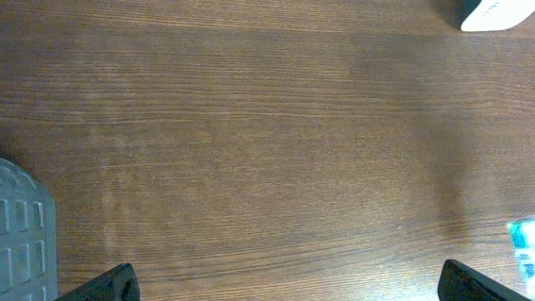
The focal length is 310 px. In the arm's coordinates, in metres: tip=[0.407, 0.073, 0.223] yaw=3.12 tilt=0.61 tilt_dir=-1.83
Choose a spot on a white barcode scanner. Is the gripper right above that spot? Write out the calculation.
White barcode scanner: pixel (492, 14)
Going straight down, the gripper lands at: (253, 230)
Gap right in the picture ≈ 0.281 m
Gap up in the picture ≈ 0.260 m
Picture right, in the arm's axes = (cos(yaw), sin(yaw)) = (cos(3.12), sin(3.12)) = (-1.000, 0.022)
Picture up, in the arm's axes = (-sin(yaw), cos(yaw)) = (-0.022, -1.000)
Move = gap right × picture right + gap up × picture up = 0.281 × (-1.000, 0.022) + 0.260 × (-0.022, -1.000) = (-0.287, -0.254) m
Target = tip + move = (0.407, 0.073) + (-0.287, -0.254) = (0.120, -0.181) m
Distance to move = √((-0.287)² + (-0.254)²) = 0.383 m
Lined up (within 0.02 m)? 0.383 ≥ 0.02, so no
